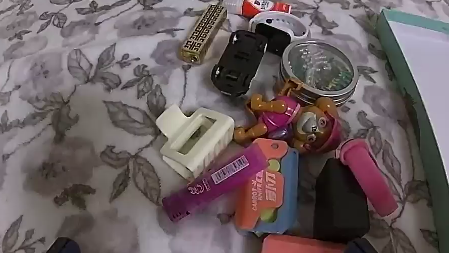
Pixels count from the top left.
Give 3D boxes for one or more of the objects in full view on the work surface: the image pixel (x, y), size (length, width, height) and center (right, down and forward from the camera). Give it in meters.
pink cylindrical object: [356, 154], [0.057, 0.021, 0.050], [0.095, 0.040, 0.199] m

